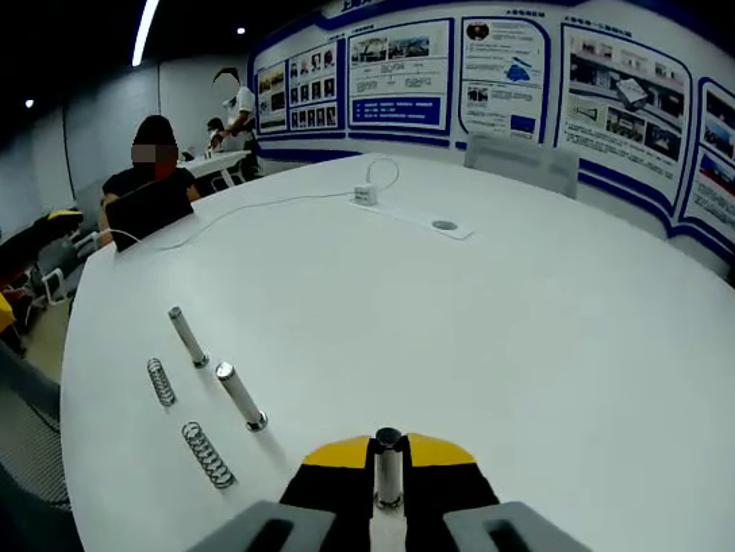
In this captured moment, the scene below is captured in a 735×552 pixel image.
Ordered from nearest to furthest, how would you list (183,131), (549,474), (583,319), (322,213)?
(549,474) < (583,319) < (322,213) < (183,131)

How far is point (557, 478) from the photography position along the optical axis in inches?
4.55

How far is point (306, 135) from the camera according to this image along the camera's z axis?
10.860ft

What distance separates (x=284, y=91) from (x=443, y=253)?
4.02 metres

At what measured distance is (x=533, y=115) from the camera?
4.964 feet

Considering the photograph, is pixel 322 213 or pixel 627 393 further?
pixel 322 213

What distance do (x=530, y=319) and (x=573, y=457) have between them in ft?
0.49

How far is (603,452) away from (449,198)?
555 mm

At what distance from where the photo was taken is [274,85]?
10.821 feet

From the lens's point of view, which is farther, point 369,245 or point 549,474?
point 369,245

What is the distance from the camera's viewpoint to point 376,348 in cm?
22.9

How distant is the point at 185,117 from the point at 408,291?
193.73 inches

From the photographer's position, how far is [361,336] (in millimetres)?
242

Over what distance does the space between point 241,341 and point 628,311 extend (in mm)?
452

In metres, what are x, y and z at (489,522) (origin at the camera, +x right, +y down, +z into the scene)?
(0.026, 0.054, 0.040)

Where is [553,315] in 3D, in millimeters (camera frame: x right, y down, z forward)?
(195, 39, 252)

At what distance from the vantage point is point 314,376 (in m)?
0.21

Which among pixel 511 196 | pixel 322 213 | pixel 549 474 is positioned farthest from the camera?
pixel 511 196

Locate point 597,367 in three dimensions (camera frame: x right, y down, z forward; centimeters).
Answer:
(20.9, 7.9, 18.6)

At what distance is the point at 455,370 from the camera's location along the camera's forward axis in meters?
0.20

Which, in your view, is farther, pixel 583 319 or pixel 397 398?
pixel 583 319

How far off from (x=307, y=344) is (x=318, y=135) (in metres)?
3.46

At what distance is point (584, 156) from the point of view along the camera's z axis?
1374 millimetres
